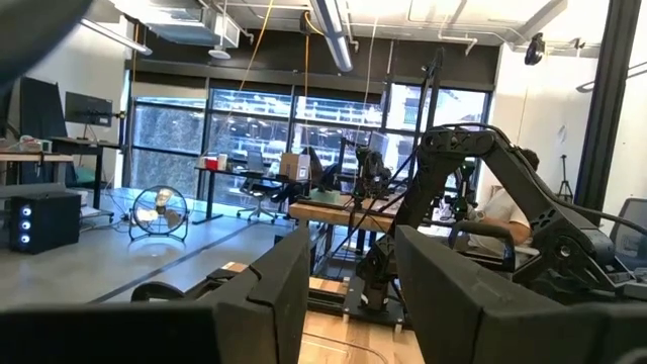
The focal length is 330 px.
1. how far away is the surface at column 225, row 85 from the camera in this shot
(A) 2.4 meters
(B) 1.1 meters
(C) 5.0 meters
C
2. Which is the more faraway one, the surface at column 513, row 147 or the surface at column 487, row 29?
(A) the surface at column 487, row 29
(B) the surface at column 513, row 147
A
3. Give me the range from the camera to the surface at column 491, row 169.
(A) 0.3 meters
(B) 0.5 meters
B
